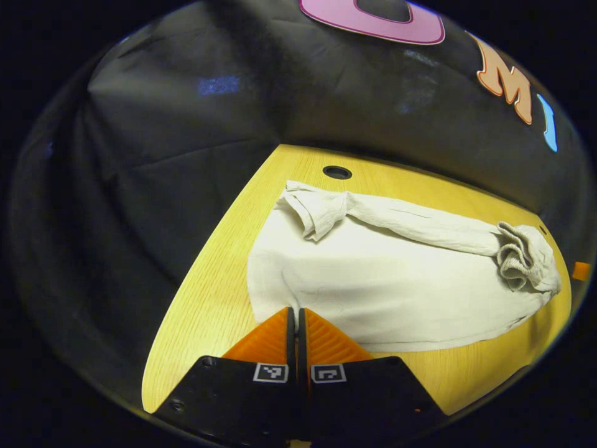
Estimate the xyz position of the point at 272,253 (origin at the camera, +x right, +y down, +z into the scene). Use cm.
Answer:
(-2.6, 3.3, 19.0)

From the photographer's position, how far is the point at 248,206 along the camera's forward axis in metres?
0.258

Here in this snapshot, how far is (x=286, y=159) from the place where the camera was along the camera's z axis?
1.217ft

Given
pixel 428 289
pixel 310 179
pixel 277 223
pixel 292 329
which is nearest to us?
pixel 292 329

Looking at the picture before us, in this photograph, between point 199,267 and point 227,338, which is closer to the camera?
point 227,338

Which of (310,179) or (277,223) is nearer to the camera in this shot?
(277,223)

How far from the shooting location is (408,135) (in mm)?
326

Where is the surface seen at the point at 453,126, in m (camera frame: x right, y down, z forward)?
(0.322, -0.237, 0.272)

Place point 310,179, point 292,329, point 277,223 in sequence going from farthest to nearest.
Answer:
point 310,179, point 277,223, point 292,329

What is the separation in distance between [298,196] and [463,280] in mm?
230

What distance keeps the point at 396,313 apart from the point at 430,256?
9.8cm

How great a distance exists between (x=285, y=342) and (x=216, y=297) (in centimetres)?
9.4

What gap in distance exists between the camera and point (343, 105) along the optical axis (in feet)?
1.007

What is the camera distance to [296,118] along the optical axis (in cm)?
34.6

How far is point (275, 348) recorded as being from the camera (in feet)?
0.271

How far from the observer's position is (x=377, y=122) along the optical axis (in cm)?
32.1

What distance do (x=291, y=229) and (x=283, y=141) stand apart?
0.282 meters

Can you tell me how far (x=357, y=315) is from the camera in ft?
0.461

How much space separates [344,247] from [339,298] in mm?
65

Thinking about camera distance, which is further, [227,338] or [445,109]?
[445,109]

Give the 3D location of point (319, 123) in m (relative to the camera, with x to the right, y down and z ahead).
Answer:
(0.042, -0.227, 0.348)

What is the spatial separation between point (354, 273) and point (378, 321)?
2.21 inches

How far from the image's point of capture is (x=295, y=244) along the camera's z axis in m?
0.200
